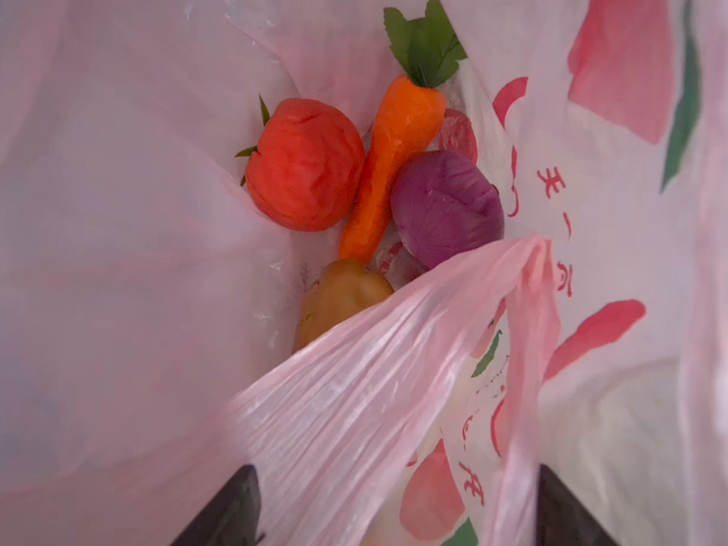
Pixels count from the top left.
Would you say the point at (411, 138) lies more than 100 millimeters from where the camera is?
yes
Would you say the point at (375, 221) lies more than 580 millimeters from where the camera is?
no
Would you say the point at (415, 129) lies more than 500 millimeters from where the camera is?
no
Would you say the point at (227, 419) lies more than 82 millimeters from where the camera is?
yes
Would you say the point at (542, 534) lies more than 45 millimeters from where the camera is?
yes
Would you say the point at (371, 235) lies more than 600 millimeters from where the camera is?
no
